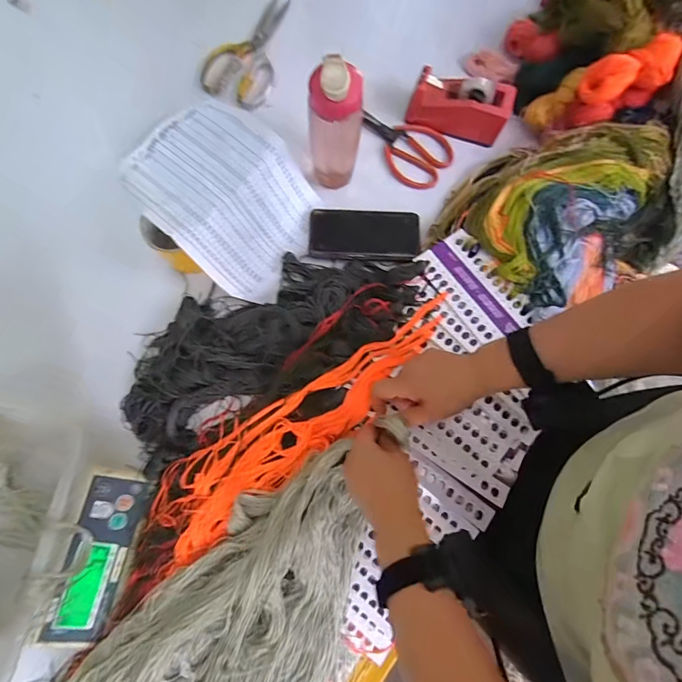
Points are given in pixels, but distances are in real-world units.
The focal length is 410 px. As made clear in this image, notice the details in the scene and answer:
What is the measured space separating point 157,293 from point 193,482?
1.005ft

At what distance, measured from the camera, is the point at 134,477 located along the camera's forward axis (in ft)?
1.676

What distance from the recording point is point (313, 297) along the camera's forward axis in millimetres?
576

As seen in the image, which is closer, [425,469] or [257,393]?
[425,469]

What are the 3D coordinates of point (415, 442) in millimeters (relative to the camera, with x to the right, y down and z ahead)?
(93, 127, 507)

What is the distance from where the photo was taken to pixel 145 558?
487mm

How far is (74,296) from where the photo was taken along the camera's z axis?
0.648 m

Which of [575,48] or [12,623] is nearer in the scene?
[12,623]

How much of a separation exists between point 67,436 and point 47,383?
0.451 feet

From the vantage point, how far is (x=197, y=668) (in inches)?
18.81

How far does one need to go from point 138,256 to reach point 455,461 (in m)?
0.575

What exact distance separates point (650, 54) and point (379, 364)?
1.828ft

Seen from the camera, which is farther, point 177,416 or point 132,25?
point 132,25

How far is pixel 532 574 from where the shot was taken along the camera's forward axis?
0.456 meters

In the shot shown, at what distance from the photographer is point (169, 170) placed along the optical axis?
0.559 m

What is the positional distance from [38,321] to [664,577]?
77.1cm

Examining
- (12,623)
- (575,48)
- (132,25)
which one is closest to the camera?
(12,623)

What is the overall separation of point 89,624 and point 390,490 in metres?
0.392

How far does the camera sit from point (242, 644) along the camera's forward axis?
1.572 ft

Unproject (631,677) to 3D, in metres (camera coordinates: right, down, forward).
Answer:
(0.133, 0.154, 0.186)

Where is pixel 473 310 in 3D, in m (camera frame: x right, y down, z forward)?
(0.177, -0.041, 0.544)

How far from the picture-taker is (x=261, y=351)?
557 millimetres

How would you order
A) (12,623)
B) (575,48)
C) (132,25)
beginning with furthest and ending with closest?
1. (132,25)
2. (575,48)
3. (12,623)
